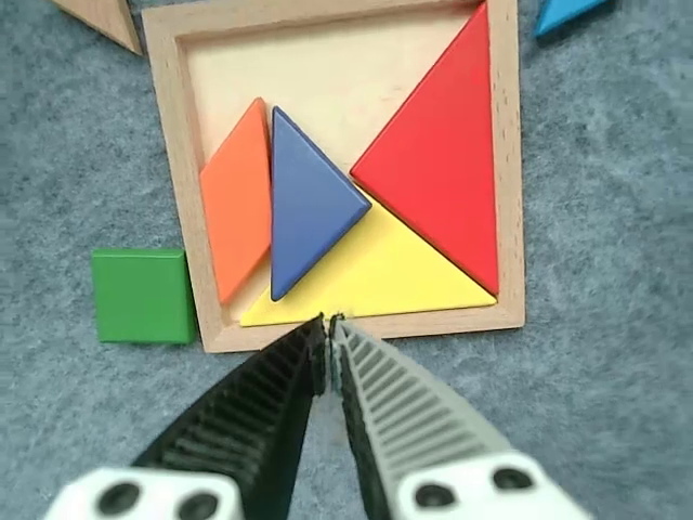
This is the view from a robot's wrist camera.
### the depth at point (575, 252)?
18.0 centimetres.

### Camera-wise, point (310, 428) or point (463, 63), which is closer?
Point (463, 63).

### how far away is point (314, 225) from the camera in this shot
16.9 centimetres.

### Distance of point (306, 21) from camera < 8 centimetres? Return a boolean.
False

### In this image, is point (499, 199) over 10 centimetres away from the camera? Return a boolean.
True

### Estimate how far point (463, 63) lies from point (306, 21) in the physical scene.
5.3 centimetres.

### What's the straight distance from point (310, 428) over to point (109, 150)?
13.2 centimetres.

